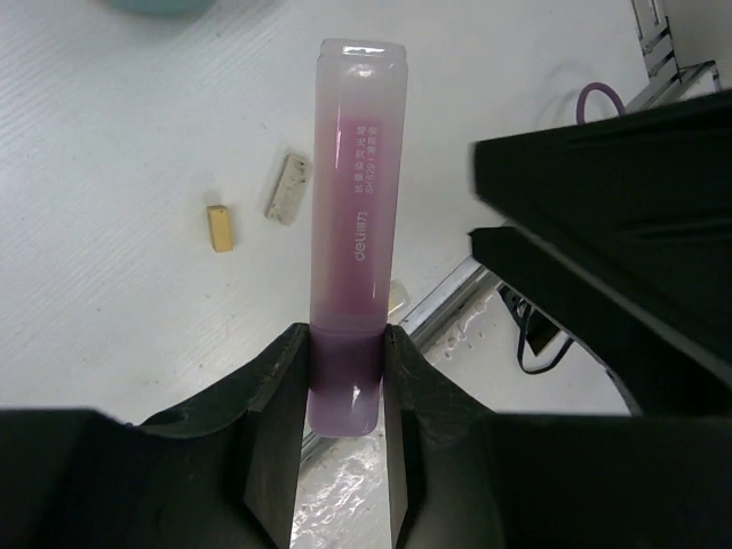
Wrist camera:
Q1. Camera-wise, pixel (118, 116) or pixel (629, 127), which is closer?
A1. pixel (629, 127)

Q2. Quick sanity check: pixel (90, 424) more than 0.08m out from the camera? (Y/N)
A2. N

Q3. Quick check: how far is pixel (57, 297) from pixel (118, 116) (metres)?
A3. 0.132

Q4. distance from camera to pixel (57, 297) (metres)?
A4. 0.308

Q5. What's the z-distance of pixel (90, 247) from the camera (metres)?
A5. 0.309

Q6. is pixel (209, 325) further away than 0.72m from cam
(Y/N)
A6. N

